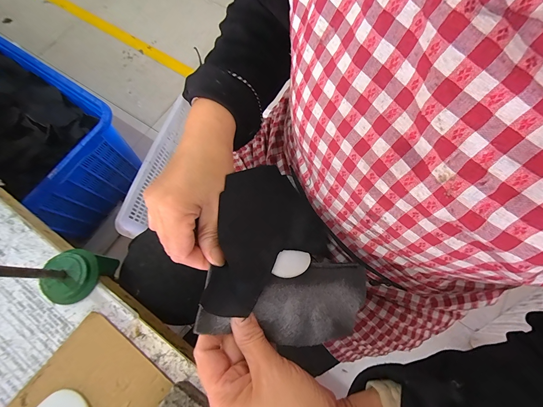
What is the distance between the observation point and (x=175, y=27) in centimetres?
144.6

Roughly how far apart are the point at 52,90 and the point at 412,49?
4.161 ft

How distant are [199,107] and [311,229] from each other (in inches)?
6.92

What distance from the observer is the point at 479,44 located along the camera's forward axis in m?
0.114

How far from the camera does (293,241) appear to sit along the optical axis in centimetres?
28.5

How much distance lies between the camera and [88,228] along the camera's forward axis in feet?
3.363

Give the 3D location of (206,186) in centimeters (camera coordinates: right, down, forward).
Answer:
(-5.5, -1.4, 22.8)

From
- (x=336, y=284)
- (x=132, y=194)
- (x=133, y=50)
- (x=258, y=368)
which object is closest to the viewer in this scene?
(x=258, y=368)

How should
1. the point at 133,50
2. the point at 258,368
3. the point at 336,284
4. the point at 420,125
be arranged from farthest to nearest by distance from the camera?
the point at 133,50 > the point at 336,284 > the point at 258,368 > the point at 420,125

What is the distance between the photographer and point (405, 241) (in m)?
0.192

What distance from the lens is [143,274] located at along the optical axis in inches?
14.38

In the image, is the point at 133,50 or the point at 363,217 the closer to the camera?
the point at 363,217

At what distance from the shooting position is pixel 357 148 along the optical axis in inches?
7.10

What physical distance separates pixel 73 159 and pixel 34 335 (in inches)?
25.74

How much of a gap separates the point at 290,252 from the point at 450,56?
203 millimetres

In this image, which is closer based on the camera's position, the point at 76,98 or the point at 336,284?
the point at 336,284

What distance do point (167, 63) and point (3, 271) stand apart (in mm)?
1420

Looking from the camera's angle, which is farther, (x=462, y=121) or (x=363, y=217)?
(x=363, y=217)

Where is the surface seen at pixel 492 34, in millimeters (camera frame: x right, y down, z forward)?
(93, -71, 113)

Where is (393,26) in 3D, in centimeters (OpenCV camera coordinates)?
(6.4, -9.3, 14.1)

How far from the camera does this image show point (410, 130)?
0.151 meters

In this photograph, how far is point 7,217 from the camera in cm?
34.7

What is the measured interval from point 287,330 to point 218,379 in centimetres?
6.9
